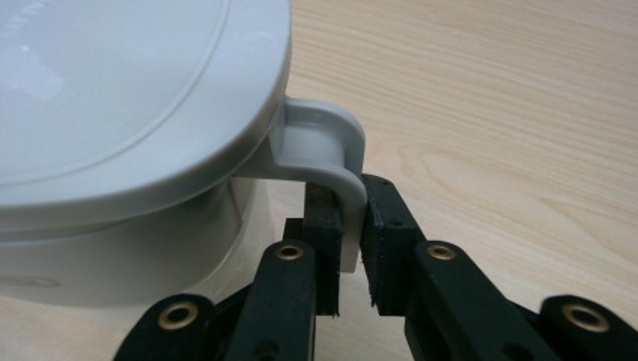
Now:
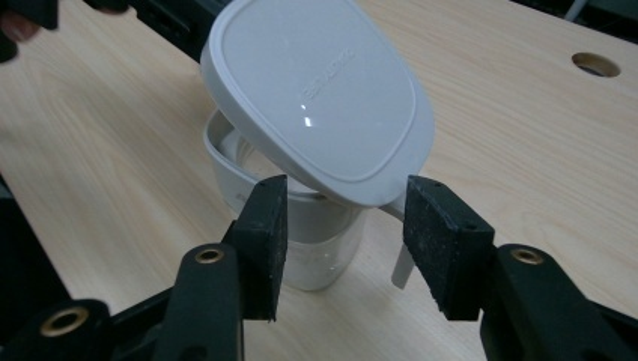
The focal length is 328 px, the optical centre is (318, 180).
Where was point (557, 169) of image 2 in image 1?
[426, 89]
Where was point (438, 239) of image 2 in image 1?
on the gripper
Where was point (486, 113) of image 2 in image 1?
[339, 44]
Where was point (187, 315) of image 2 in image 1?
on the gripper
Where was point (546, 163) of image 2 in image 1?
[414, 85]
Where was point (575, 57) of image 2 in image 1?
out of view
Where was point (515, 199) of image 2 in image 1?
[387, 135]
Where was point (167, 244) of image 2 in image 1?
out of view
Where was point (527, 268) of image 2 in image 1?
on the gripper
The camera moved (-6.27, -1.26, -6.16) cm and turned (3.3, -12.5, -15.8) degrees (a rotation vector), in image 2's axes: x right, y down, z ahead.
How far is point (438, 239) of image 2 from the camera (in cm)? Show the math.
Match in image 1: it moves with the camera, so can't triangulate
Depth by eye ≈ 7.6 cm
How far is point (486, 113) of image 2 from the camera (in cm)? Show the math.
Match in image 1: (339, 44)
Lens distortion: small
With the camera's turn undone = (339, 44) rotated by (-3.3, 12.5, 15.8) degrees = (446, 80)
Parallax in x = 446 − 486 = -40 px
Pixels from centre = 446 − 318 = 128 px
Depth = (focal length × move right − pixels from centre × move ahead) / parallax = (328 × (-6.27) − 128 × (-6.16)) / (-40) = (-2056.56 − (-788.48)) / (-40) = -1268.08 / (-40) = 31.7 cm
